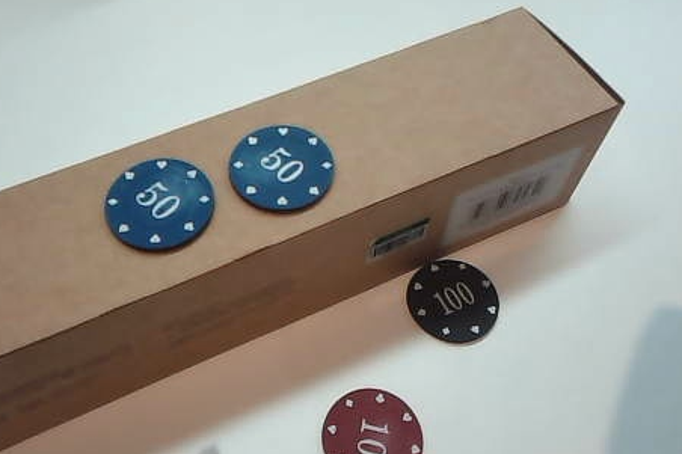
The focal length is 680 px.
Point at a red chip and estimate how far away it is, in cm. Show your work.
Pixel: (373, 439)
Opposite edges: (322, 440), (423, 440)
Apparent size = 423 − 322 = 101 px
Physical size ≈ 3.9 cm
Distance = focal length × physical size ÷ apparent size = 680 × 3.9 ÷ 101 = 26.3 cm
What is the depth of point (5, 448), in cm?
26.4
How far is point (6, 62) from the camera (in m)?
0.374
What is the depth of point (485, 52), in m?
0.282
